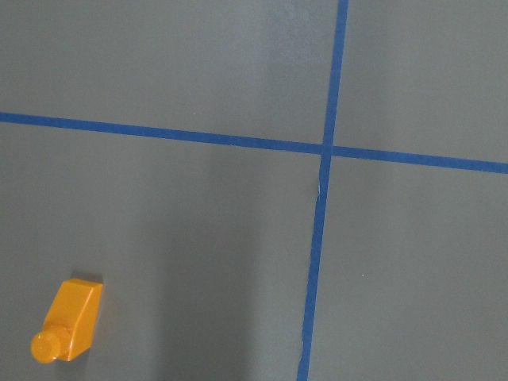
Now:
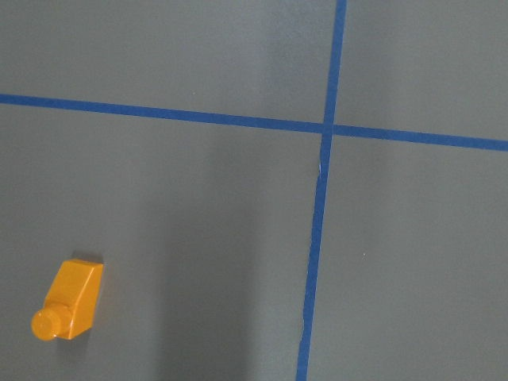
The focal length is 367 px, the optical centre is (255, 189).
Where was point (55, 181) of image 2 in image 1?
[55, 200]
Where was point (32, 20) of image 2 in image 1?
[33, 38]
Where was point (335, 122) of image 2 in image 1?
[334, 143]
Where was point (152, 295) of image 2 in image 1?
[152, 315]
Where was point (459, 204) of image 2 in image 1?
[457, 225]
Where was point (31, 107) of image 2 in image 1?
[31, 126]
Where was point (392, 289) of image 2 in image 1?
[390, 310]
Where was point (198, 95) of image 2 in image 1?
[198, 115]
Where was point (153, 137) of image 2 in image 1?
[153, 157]
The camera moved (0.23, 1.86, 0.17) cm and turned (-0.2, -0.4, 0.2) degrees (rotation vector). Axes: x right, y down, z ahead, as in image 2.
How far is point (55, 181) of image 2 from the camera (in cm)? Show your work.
In image 1: (55, 200)
Lens distortion: small
Without the rotation = (55, 200) rotated by (0.2, 0.4, -0.2) degrees = (58, 199)
Shift in y = 199 − 181 = 18 px
Pixels from centre = 199 − 189 = 10 px
Depth = (focal length × move down − pixels from centre × move ahead) ÷ shift = (367 × 1.86 − 10 × 0.17) ÷ 18 = (682.62 − 1.7) ÷ 18 = 680.92 ÷ 18 = 37.8 cm
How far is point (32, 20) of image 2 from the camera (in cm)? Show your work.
In image 1: (33, 38)
Lens distortion: small
Without the rotation = (33, 38) rotated by (0.2, 0.4, -0.2) degrees = (36, 38)
Shift in y = 38 − 20 = 18 px
Pixels from centre = 38 − 189 = -151 px
Depth = (focal length × move down − pixels from centre × move ahead) ÷ shift = (367 × 1.86 − (-151) × 0.17) ÷ 18 = (682.62 − (-25.67)) ÷ 18 = 708.29 ÷ 18 = 39.3 cm
